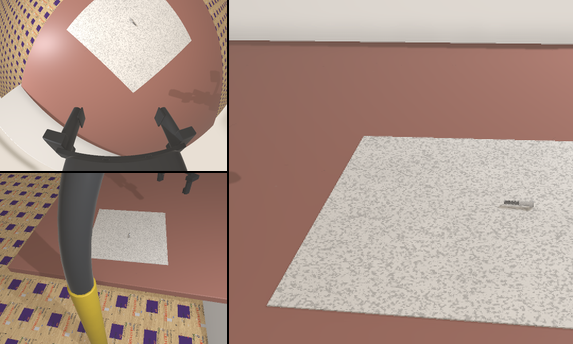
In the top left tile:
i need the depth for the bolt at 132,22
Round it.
Approximately 8 in.
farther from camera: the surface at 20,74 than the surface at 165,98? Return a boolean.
True
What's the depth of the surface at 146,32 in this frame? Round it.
Approximately 8 in.
